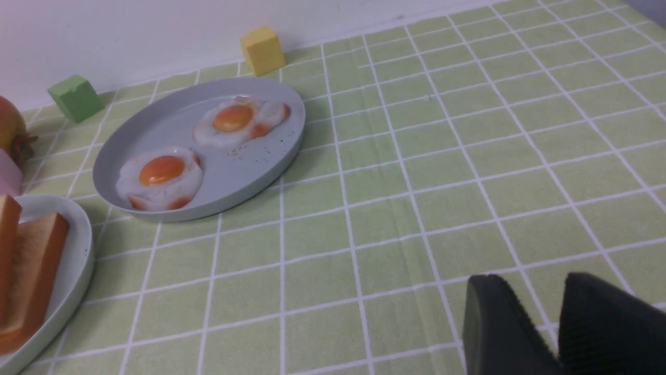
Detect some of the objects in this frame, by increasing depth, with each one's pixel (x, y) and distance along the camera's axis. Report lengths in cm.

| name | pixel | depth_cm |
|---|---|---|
| bread slice | [39, 247] | 34.3 |
| bread slice | [10, 210] | 34.3 |
| white plate | [76, 266] | 34.3 |
| gray plate | [232, 178] | 38.4 |
| fried egg | [167, 178] | 39.1 |
| pink block | [11, 177] | 42.6 |
| fried egg | [237, 121] | 43.2 |
| red pomegranate | [15, 139] | 45.1 |
| green block | [75, 96] | 49.7 |
| yellow block | [263, 53] | 50.0 |

